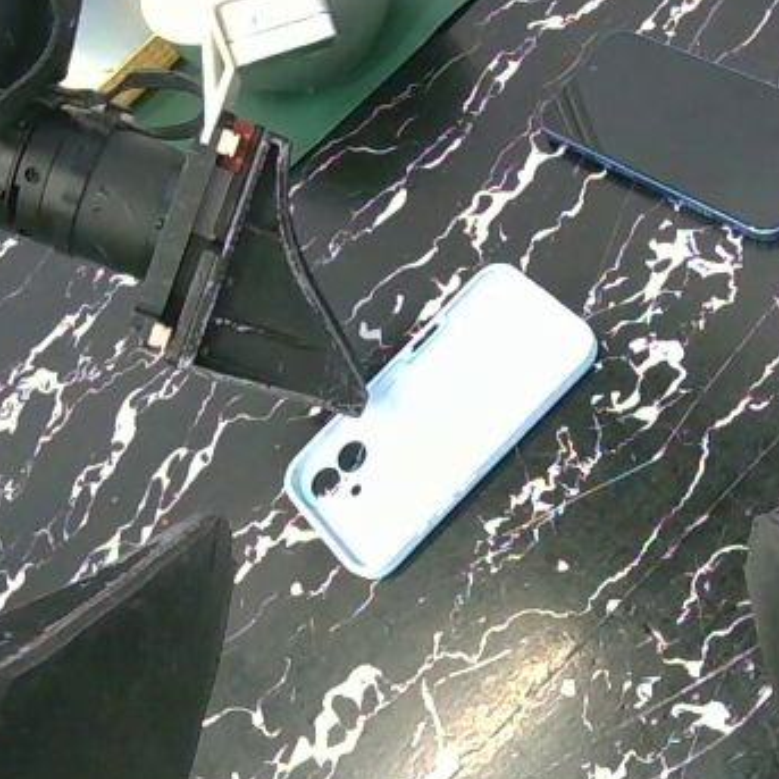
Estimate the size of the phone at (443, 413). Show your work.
Physical size ≈ 15.2 cm
Edge pixels: (322, 537), (555, 300)
Size in the image = √((555 - 322)² + (537 - 300)²) = 332 px
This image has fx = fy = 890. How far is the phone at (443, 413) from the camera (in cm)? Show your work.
Depth = focal length × physical size / size in the image = 890 × 15.2 / 332 = 40.7 cm
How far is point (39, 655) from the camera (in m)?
0.09
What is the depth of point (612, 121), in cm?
44.4
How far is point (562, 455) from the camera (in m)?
0.39
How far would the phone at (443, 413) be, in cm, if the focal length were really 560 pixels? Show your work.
Depth = focal length × physical size / size in the image = 560 × 15.2 / 332 = 25.6 cm
